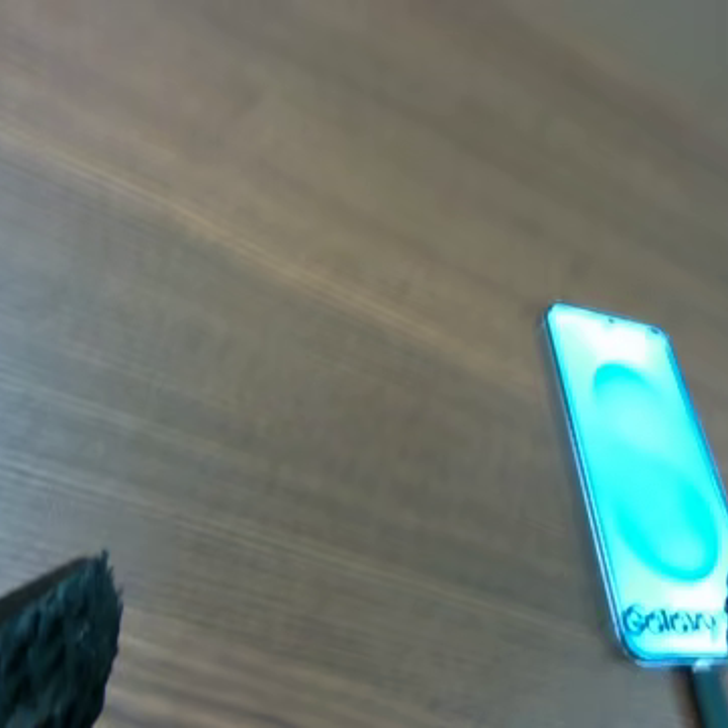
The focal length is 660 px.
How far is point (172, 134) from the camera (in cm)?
24.8
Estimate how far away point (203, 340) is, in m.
0.205
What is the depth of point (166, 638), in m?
0.156
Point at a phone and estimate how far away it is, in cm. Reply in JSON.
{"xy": [666, 534], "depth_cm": 24.1}
